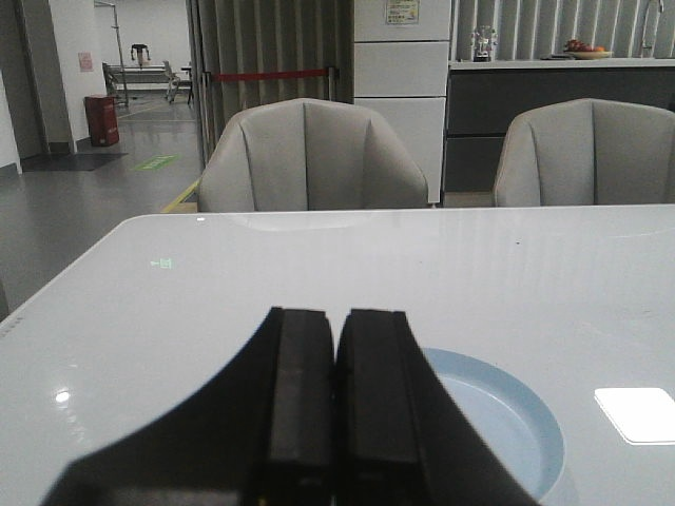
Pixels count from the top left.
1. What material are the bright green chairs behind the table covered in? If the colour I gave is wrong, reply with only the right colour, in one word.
Grey
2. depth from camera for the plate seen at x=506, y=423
15.3 in
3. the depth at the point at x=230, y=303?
22.9 in
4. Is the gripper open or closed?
The gripper looks closed, or very nearly so.
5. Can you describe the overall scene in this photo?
A glossy white table fills the foreground, with grey upholstered chairs on its far side. Behind it are a long curtain, white cabinet fronts and a dark counter with a pale top. On the left, a grey floor leads back to another area with a dark red bin by the wall.
